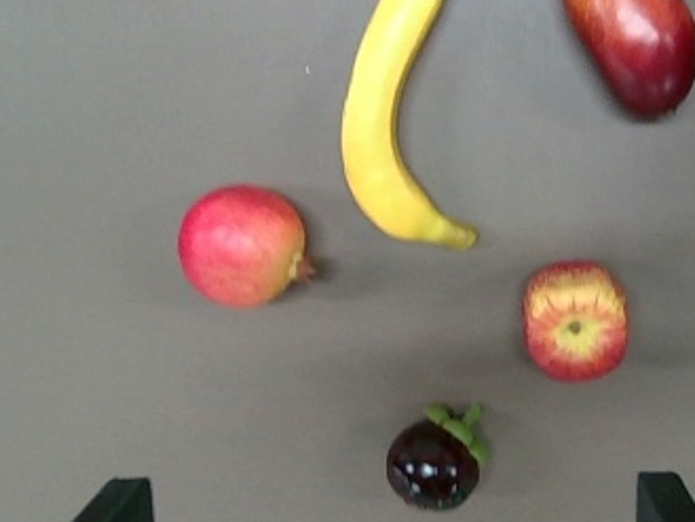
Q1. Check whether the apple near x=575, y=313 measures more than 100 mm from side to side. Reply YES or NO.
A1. NO

